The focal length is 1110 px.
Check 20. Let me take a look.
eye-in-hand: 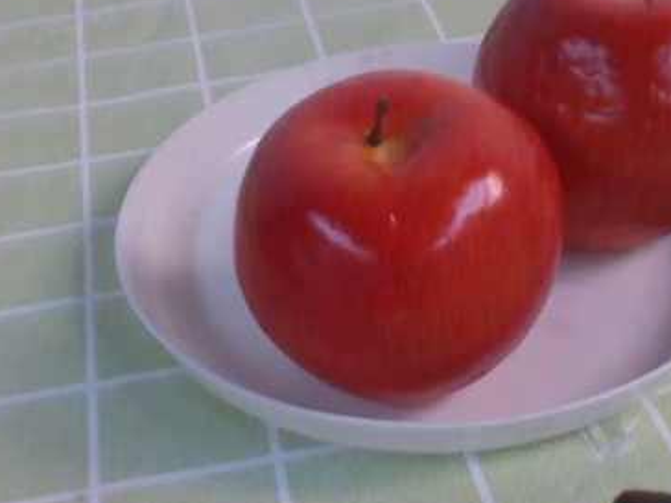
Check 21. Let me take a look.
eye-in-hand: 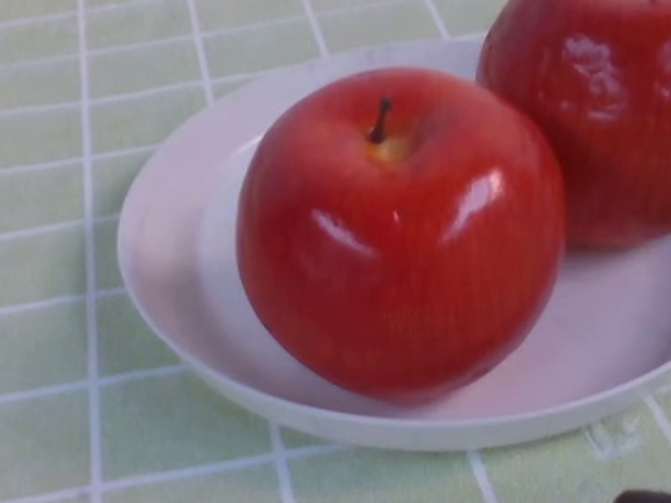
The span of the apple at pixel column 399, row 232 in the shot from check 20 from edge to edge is 7.8 centimetres.
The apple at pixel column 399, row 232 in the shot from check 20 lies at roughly 24.4 centimetres from the camera.
